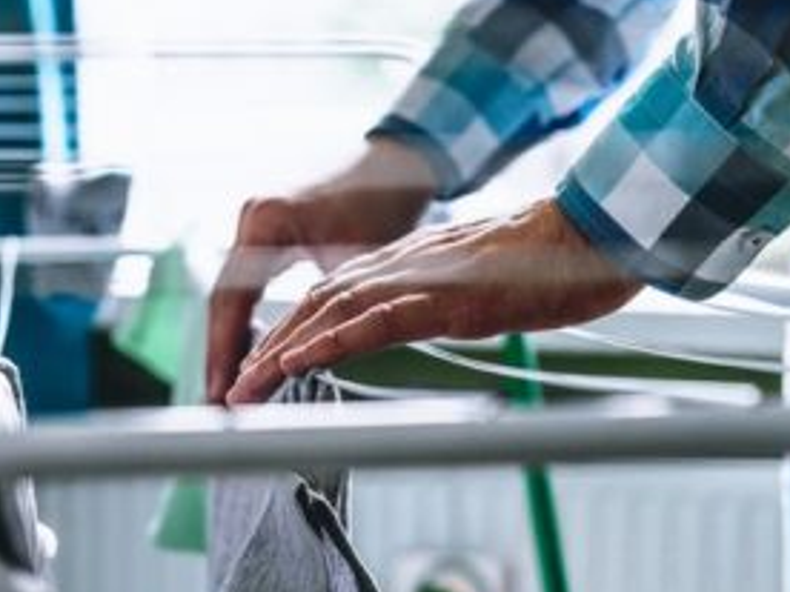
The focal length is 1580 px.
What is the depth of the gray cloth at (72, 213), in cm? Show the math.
Edge pixels: (85, 163), (86, 300)
Actual size ≈ 10.4 cm
Size in pixels = √((86 − 85)² + (300 − 163)²) = 137 px
Distance = focal length × actual size / size in pixels = 1580 × 10.4 / 137 = 119.9 cm
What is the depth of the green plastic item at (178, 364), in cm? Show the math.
Edge pixels: (164, 249), (166, 550)
Actual size ≈ 23.7 cm
Size in pixels = √((166 − 164)² + (550 − 249)²) = 301 px
Distance = focal length × actual size / size in pixels = 1580 × 23.7 / 301 = 124.4 cm
